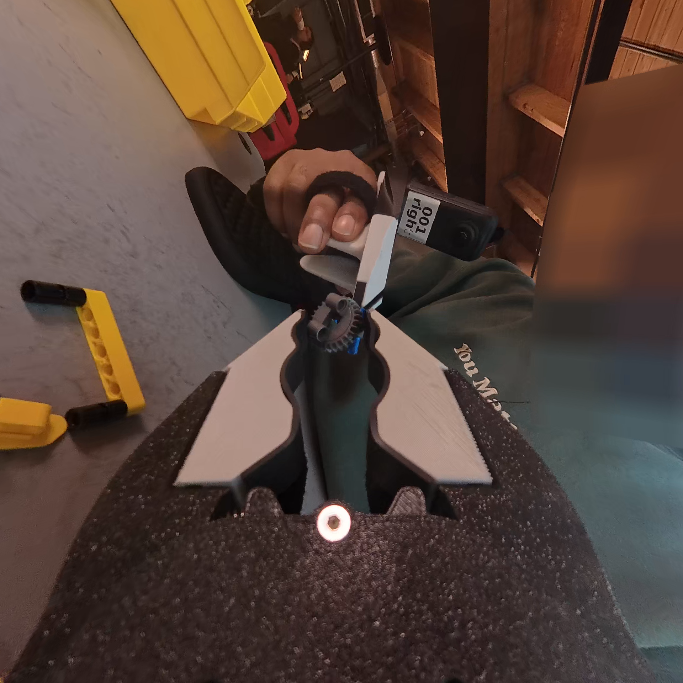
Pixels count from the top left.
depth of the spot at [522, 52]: 319.2 centimeters
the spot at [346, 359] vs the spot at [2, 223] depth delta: 19.9 centimeters
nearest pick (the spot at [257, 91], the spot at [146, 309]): the spot at [146, 309]
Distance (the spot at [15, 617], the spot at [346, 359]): 25.2 centimeters
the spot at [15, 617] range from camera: 7.1 centimeters
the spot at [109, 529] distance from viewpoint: 5.4 centimeters
